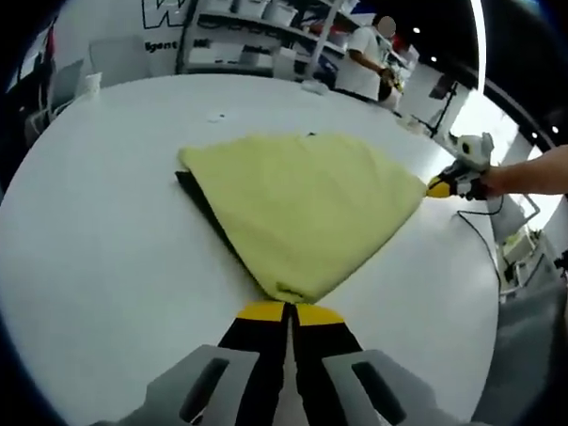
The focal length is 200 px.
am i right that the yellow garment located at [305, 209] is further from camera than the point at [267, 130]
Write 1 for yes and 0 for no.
0
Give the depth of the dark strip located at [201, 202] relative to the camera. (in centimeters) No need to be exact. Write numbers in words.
seventeen centimetres
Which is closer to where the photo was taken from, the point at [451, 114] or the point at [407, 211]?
the point at [407, 211]
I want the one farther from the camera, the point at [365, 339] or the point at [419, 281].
the point at [419, 281]
